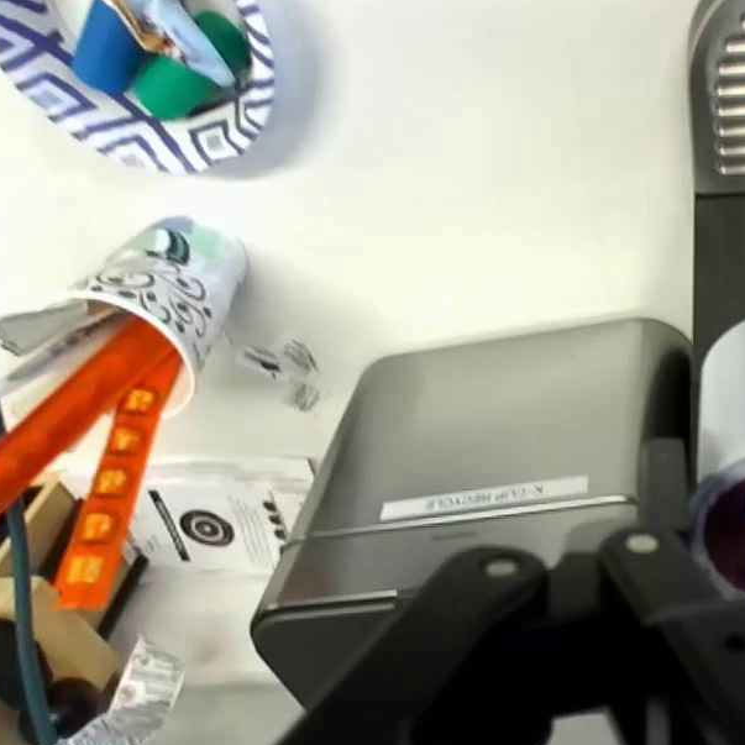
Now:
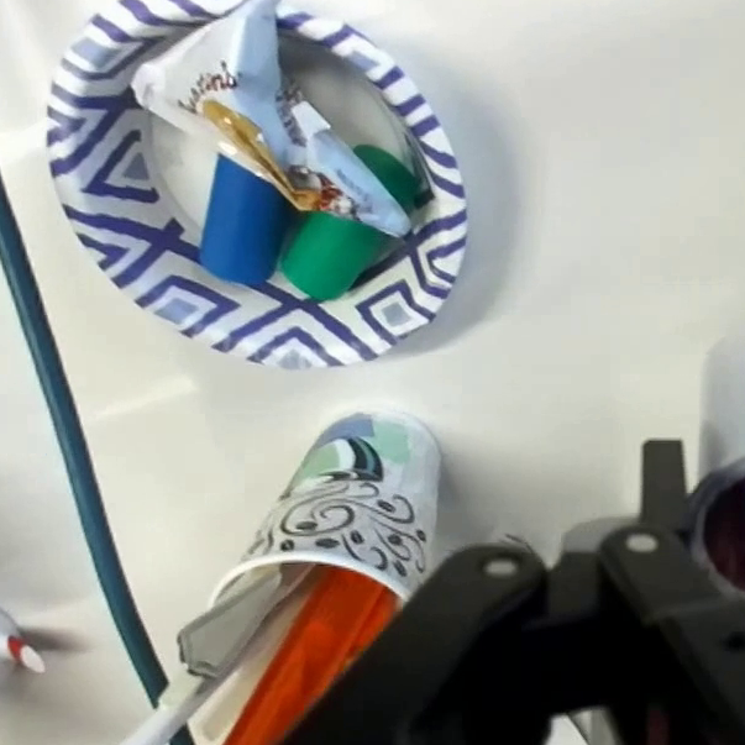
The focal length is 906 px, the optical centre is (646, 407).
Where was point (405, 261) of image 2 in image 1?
[230, 105]
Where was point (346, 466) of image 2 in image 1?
[160, 248]
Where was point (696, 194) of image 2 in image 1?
[458, 109]
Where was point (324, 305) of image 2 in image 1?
[164, 124]
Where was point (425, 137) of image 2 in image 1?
[248, 19]
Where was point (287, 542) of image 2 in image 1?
[97, 287]
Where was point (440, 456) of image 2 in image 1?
[246, 266]
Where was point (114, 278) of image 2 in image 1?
[0, 63]
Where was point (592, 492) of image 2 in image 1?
[363, 320]
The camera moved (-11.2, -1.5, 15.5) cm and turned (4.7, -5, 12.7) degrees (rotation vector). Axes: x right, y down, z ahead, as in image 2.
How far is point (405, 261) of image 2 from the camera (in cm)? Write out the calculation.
Same point in image 1: (230, 105)
Lens distortion: small
With the camera's turn undone = (230, 105) rotated by (-4.7, 5, -12.7) degrees = (284, 278)
Shift in x = 284 - 405 = -121 px
Pixels from centre = 284 - 646 = -362 px
Depth = (focal length · move right - pixels from centre · move ahead) / shift = (906 · (-11.2) - (-362) · 15.5) / (-121) = (-10147.2 - (-5611)) / (-121) = -4536.2 / (-121) = 37.5 cm
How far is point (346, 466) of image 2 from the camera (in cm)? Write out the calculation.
Same point in image 1: (160, 248)
Lens distortion: small
With the camera's turn undone = (160, 248) rotated by (-4.7, 5, -12.7) degrees = (246, 425)
Shift in x = 246 - 346 = -100 px
Pixels from centre = 246 - 646 = -400 px
Depth = (focal length · move right - pixels from centre · move ahead) / shift = (906 · (-11.2) - (-400) · 15.5) / (-100) = (-10147.2 - (-6200)) / (-100) = -3947.2 / (-100) = 39.5 cm
